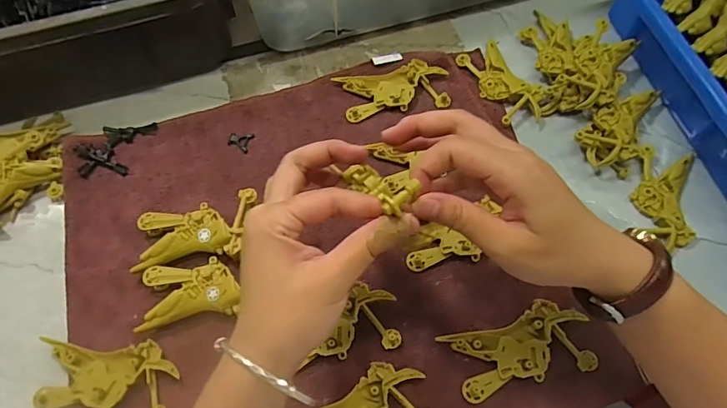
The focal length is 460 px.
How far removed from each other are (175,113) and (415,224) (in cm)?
30.5

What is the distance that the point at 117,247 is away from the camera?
0.380 metres

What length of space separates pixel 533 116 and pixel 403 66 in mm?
131

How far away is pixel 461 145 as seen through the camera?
0.242 m

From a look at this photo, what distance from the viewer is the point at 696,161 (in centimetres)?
40.6

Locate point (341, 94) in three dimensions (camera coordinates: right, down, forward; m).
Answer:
(-0.021, -0.104, 0.438)

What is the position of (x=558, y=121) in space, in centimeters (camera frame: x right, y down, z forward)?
(18.1, -7.7, 43.1)

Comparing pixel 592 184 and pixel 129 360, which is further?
pixel 592 184

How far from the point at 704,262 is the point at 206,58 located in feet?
1.606

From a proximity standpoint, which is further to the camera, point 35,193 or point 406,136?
point 35,193

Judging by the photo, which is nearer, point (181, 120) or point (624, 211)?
point (624, 211)

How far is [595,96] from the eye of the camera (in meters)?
0.401

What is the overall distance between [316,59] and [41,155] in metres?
0.267

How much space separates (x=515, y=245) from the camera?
0.240 metres

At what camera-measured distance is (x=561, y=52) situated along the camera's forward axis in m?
0.432

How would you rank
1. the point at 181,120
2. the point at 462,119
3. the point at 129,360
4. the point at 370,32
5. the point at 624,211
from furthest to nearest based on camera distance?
the point at 370,32 > the point at 181,120 > the point at 624,211 > the point at 129,360 > the point at 462,119

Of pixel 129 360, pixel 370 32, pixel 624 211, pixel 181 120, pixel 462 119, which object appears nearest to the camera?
pixel 462 119

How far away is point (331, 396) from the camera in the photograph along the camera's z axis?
0.330m

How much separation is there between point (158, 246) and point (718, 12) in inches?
20.52

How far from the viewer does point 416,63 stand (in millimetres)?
441

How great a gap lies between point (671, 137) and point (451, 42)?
0.738ft

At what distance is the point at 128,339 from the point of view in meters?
0.347

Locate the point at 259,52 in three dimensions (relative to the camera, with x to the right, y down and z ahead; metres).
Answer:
(-0.106, -0.155, 0.476)
